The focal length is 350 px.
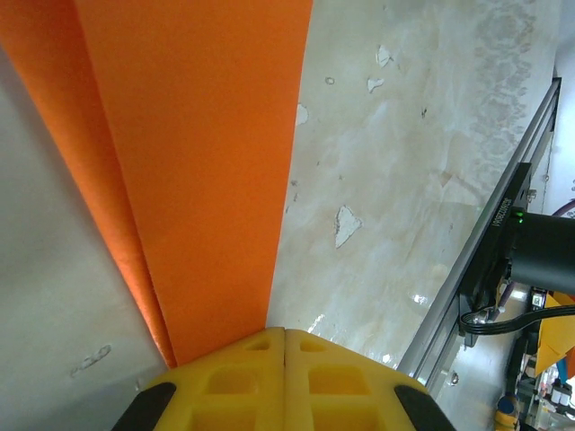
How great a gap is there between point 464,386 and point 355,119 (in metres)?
0.32

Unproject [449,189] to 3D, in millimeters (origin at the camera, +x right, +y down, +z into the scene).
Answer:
(92, -16, 193)

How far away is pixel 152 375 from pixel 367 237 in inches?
3.37

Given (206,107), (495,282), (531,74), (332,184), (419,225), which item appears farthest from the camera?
(531,74)

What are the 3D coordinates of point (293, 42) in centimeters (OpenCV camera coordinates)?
(0.2, -3.6, 7.1)

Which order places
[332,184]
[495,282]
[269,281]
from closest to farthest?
1. [269,281]
2. [332,184]
3. [495,282]

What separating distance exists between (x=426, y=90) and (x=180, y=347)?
13.6 centimetres

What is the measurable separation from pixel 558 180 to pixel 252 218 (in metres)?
0.64

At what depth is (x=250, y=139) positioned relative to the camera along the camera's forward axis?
0.230 ft

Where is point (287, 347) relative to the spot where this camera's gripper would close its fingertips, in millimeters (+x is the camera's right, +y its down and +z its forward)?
(1, -5, -14)

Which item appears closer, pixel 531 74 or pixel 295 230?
pixel 295 230

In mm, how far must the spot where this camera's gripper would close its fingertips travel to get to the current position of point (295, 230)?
31

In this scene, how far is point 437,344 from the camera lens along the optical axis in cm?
23.1

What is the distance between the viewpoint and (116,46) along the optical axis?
0.05 metres

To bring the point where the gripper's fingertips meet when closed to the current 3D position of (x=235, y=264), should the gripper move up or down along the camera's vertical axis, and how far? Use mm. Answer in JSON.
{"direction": "up", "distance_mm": 24}

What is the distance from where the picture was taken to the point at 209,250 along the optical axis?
0.230ft

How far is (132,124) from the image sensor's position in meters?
0.05

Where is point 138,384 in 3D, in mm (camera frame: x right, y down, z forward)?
(-28, 32, 68)

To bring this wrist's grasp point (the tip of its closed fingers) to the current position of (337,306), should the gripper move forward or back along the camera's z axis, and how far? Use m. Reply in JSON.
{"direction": "forward", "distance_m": 0.028}

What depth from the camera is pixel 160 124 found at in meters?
0.06

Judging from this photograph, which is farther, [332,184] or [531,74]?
[531,74]

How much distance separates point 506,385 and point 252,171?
70.0 cm

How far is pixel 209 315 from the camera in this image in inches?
2.93

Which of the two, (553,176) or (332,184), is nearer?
(332,184)

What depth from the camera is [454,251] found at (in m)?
0.22

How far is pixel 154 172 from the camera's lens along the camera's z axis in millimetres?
59

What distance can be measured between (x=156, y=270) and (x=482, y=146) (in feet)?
0.77
